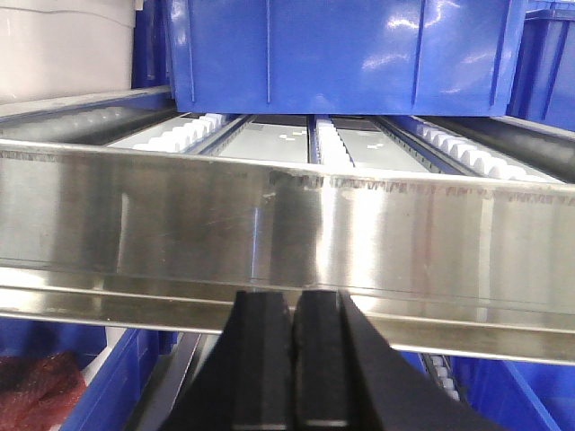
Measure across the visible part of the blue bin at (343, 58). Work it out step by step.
True span ≈ 43.1 cm
Edges: (171, 58), (517, 58)
Apparent span = 517 - 171 = 346 px
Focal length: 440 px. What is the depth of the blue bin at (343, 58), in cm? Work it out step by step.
Depth = focal length · true span / apparent span = 440 · 43.1 / 346 = 54.8 cm
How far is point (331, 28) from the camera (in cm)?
54.1
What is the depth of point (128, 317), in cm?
23.7
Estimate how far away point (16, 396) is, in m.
0.784
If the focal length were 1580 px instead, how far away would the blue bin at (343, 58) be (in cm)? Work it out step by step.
Depth = focal length · true span / apparent span = 1580 · 43.1 / 346 = 196.8 cm
